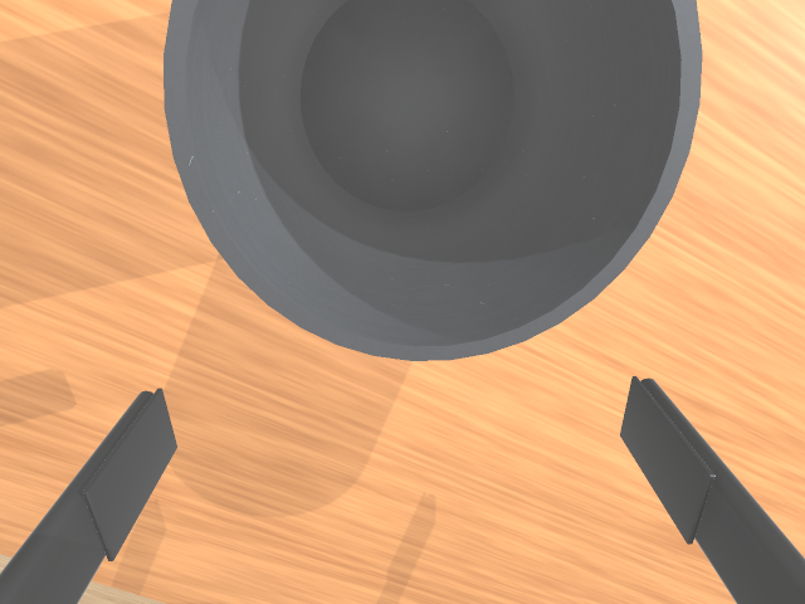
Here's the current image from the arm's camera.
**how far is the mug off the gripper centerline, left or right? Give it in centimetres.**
1.3 centimeters to the right

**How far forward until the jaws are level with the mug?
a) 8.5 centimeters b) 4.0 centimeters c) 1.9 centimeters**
a

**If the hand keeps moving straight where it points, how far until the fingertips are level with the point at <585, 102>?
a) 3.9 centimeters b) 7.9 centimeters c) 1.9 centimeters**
c

